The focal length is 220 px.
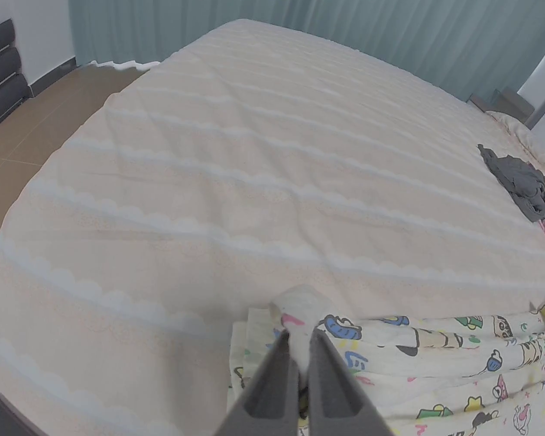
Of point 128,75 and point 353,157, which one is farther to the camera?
point 128,75

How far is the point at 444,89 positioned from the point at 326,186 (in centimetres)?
170.9

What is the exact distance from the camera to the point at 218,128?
28.7 cm

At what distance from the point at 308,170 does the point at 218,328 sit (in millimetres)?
198

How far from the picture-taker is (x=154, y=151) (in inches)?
9.59

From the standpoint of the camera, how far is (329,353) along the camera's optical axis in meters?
0.07

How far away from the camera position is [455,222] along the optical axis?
0.870 feet

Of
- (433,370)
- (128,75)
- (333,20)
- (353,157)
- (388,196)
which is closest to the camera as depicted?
(433,370)

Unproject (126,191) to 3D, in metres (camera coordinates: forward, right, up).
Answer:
(0.207, -0.147, 0.025)

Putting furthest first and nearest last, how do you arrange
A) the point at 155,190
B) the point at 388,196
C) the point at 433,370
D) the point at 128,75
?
1. the point at 128,75
2. the point at 388,196
3. the point at 155,190
4. the point at 433,370

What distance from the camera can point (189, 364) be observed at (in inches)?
5.27

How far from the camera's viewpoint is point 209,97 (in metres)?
0.33

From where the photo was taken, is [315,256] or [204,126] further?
[204,126]

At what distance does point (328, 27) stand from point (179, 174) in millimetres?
1361

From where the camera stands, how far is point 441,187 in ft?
1.02

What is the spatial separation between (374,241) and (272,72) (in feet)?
1.38

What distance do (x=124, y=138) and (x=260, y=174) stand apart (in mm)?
181

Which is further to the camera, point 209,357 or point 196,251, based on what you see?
point 196,251

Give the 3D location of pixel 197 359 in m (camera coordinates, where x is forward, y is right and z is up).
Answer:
(0.137, -0.053, -0.095)

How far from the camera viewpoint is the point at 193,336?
5.73 inches

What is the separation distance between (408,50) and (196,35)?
1.33 metres

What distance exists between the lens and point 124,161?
0.748 feet

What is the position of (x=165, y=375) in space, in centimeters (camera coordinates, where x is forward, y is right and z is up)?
(12.7, -7.4, -10.5)
